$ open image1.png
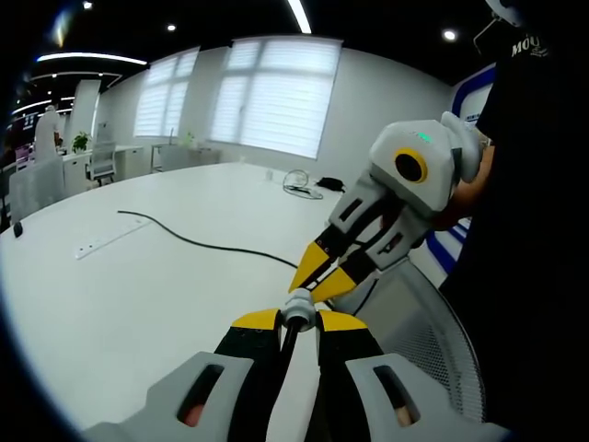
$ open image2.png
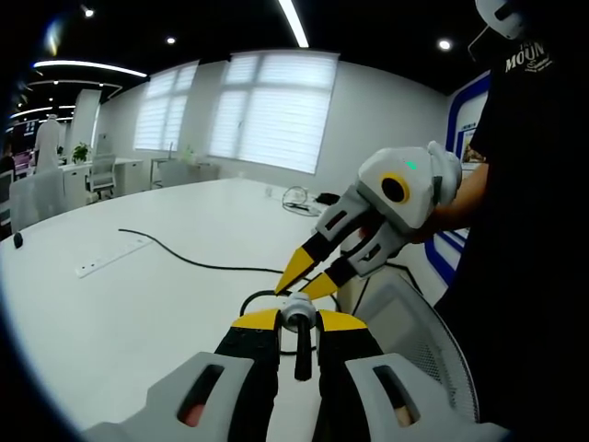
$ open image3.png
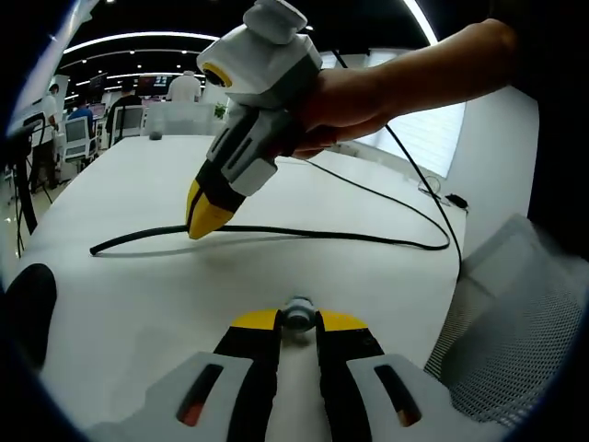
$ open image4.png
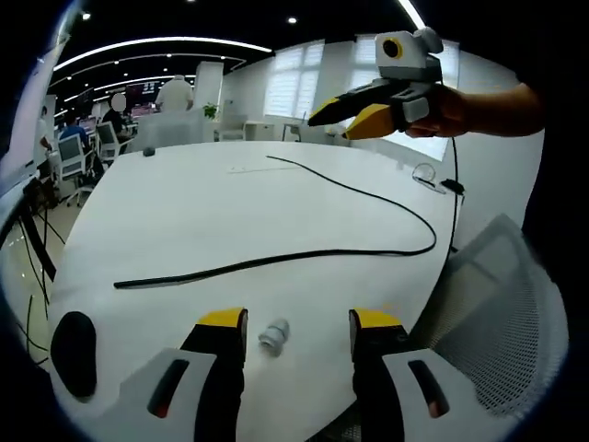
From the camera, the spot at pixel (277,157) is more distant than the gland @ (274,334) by 2.2 ft.
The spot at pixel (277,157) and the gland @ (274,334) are 2.6 ft apart.
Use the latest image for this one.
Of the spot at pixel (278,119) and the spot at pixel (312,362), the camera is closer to the spot at pixel (312,362).
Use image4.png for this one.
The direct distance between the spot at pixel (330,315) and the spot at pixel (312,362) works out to 0.2 ft.
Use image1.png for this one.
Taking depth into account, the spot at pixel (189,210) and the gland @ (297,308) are 2.2 ft apart.
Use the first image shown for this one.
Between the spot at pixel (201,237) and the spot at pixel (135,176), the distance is 11.4 ft.
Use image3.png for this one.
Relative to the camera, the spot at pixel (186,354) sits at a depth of 0.3 ft.
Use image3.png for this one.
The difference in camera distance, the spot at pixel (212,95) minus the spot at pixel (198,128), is 12.8 ft.
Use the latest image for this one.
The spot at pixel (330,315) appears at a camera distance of 0.7 ft.
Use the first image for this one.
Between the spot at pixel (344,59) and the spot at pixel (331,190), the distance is 6.4 ft.
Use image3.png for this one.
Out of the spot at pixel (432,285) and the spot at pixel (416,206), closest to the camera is the spot at pixel (432,285).
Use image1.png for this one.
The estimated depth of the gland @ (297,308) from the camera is 0.4 ft.
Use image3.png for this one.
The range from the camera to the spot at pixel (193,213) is 0.5 ft.
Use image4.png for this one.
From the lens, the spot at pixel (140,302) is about 0.5 ft away.
